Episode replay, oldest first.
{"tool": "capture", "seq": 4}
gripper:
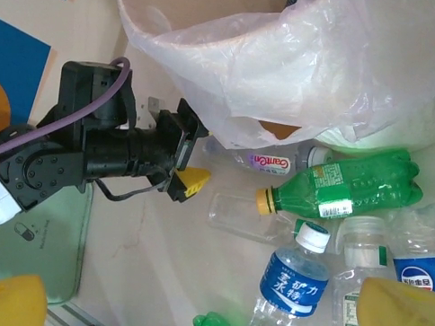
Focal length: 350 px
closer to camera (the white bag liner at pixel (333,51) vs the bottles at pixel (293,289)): the white bag liner
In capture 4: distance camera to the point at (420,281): 31 cm
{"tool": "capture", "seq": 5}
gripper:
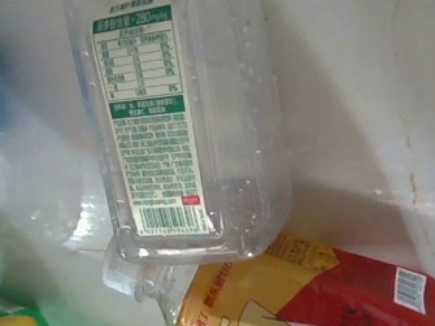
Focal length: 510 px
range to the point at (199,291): 18 cm
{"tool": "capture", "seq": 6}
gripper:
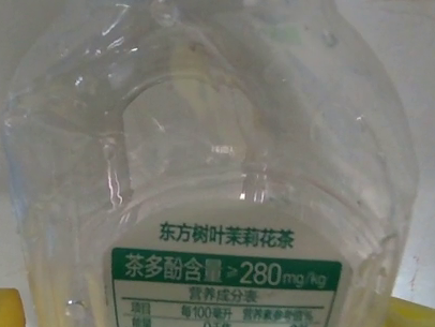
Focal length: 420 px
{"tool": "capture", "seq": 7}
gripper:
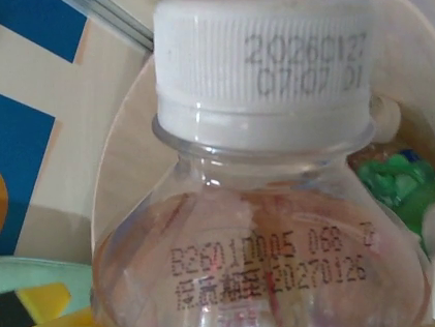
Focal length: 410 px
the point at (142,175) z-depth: 35 cm
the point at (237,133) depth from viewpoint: 7 cm
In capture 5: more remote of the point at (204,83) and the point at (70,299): the point at (70,299)
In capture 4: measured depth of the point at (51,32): 72 cm
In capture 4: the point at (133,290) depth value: 58 cm
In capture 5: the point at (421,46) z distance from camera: 17 cm
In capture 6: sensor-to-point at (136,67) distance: 9 cm
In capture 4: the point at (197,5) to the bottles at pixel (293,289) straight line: 30 cm
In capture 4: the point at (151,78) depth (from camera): 70 cm
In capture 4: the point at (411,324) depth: 7 cm
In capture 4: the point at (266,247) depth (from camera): 46 cm
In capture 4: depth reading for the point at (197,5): 34 cm
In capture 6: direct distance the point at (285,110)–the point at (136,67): 4 cm
